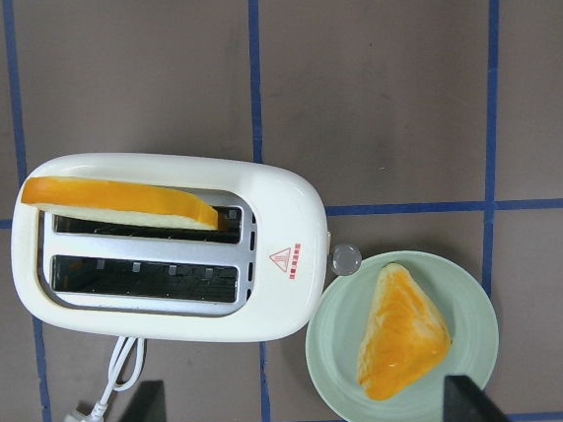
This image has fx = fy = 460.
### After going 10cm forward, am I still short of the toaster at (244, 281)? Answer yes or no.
Yes

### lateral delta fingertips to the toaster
Left by 2.9cm

